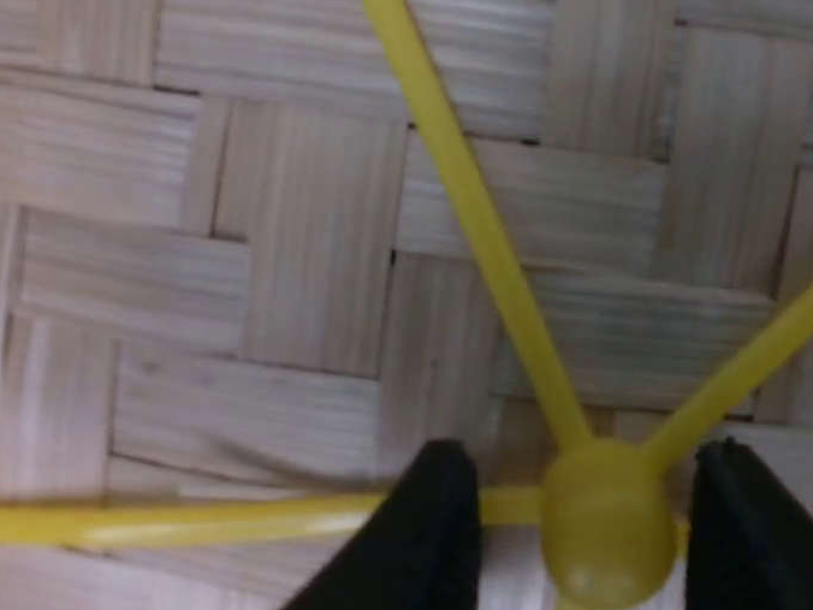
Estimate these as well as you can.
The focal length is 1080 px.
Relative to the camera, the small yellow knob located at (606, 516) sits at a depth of 110mm.
